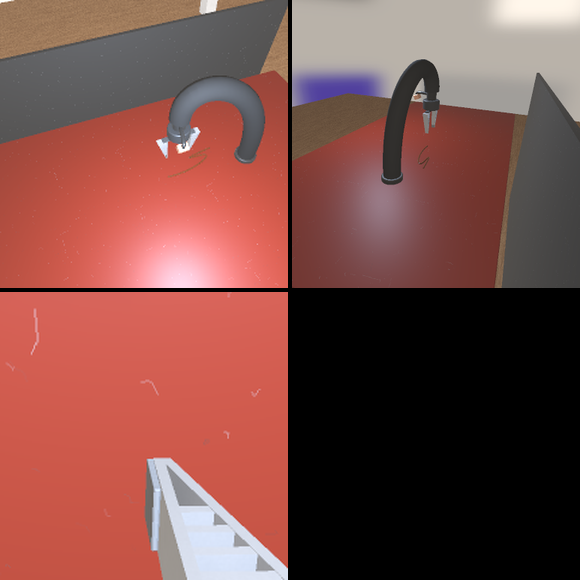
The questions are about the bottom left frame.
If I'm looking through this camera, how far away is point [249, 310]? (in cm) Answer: roughly 27.4 cm
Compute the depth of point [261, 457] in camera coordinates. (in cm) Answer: roughly 30.1 cm
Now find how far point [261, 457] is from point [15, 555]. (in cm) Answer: roughly 11.9 cm
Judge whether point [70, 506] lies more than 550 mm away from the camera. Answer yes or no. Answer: no
